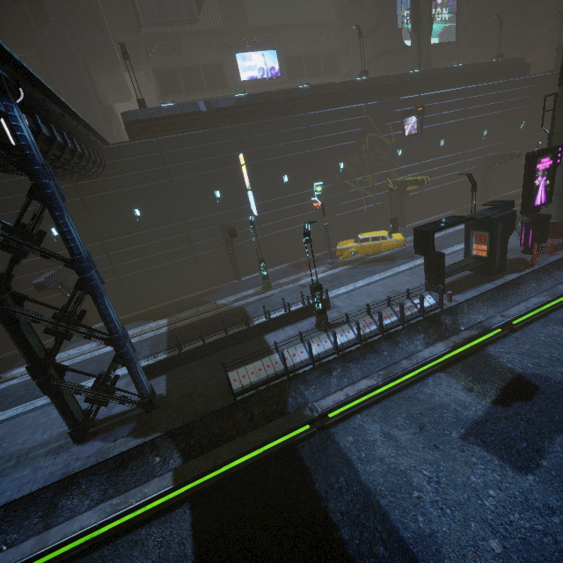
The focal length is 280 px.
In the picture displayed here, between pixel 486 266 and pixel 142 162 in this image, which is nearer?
pixel 486 266

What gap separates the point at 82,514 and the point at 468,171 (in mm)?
39982

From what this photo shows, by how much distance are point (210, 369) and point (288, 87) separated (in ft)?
123

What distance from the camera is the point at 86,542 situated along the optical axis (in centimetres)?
824

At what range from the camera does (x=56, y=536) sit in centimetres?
806

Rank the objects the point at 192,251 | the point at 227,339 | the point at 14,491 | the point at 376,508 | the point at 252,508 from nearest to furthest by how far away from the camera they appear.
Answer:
the point at 376,508 → the point at 252,508 → the point at 14,491 → the point at 227,339 → the point at 192,251

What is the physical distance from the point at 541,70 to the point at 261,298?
218 feet

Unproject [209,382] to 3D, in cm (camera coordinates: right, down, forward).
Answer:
(-318, 447, 1248)

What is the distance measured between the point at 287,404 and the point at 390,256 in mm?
15519

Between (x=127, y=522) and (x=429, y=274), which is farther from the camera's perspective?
(x=429, y=274)

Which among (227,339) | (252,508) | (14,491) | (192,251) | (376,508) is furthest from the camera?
(192,251)

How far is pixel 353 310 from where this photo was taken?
15.7m

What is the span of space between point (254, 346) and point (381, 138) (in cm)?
2314

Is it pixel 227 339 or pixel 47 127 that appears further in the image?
pixel 227 339

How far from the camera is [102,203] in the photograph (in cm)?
1995

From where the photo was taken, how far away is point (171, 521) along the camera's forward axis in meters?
8.49

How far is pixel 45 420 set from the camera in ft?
40.8

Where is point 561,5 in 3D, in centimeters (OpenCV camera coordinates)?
(4410, -4341, 4431)

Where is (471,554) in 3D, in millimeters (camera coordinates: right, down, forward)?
(4382, 6284, 6477)

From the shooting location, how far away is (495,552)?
6.44 m

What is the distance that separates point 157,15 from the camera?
30438mm

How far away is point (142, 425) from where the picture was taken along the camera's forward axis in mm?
10898

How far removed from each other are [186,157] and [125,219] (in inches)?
257
